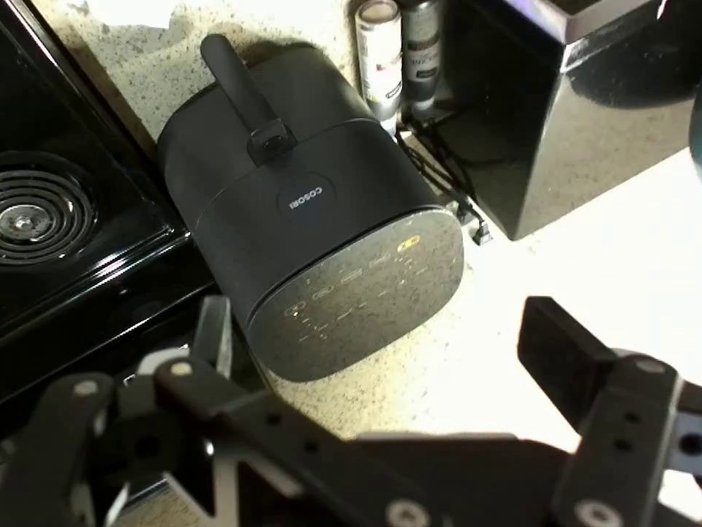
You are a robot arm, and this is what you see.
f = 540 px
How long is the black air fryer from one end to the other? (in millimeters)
392

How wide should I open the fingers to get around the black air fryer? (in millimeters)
230

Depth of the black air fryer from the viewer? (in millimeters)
471

